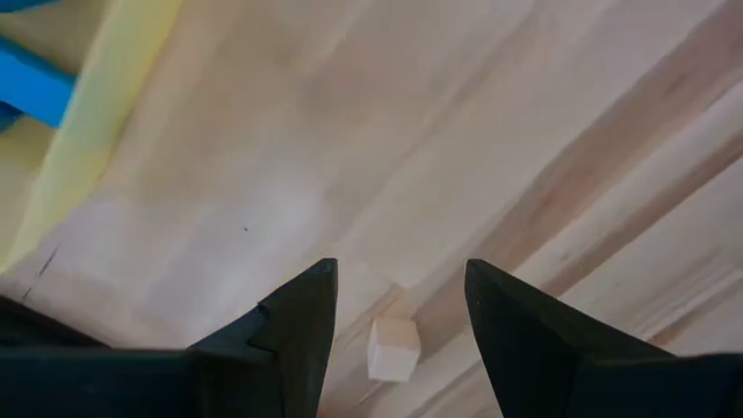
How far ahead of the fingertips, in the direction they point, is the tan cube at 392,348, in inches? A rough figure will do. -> 4
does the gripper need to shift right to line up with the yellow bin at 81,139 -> No.
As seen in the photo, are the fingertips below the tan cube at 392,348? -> No.
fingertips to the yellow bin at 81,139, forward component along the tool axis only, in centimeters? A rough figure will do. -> 6
